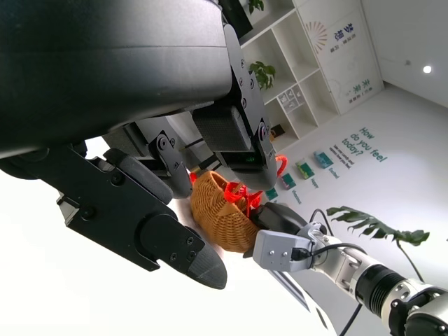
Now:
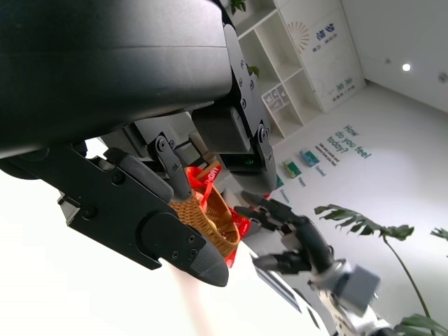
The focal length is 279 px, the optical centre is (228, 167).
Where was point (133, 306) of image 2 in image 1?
[146, 285]
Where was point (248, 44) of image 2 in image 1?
[265, 43]
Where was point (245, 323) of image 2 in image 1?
[253, 314]
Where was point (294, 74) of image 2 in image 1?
[310, 74]
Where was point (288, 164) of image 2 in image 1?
[301, 165]
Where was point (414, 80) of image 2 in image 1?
[434, 83]
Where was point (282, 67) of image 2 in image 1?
[298, 67]
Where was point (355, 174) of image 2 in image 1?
[369, 177]
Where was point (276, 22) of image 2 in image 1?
[294, 22]
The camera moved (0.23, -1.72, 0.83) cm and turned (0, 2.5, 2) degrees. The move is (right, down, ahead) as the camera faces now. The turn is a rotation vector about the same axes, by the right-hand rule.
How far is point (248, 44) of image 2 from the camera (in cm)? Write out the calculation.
Match in image 1: (265, 43)
Lens distortion: small
Without the rotation = (265, 43) rotated by (0, -2.5, -2) degrees = (248, 43)
Shift in y = 43 - 44 = -1 px, too small to triangulate
Depth ~ 364.1 cm
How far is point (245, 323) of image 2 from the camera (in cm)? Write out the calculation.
Match in image 1: (253, 314)
Lens distortion: small
Without the rotation = (253, 314) rotated by (0, -2.5, -2) degrees = (246, 313)
Shift in y = 313 - 323 = -10 px
Pixels from centre = 313 - 167 = 146 px
Depth = (focal length * move down - pixels from centre * move ahead) / shift = (279 * (-1.72) - 146 * 0.83) / (-10) = (-479.88 - 121.18) / (-10) = -601.06 / (-10) = 60.1 cm
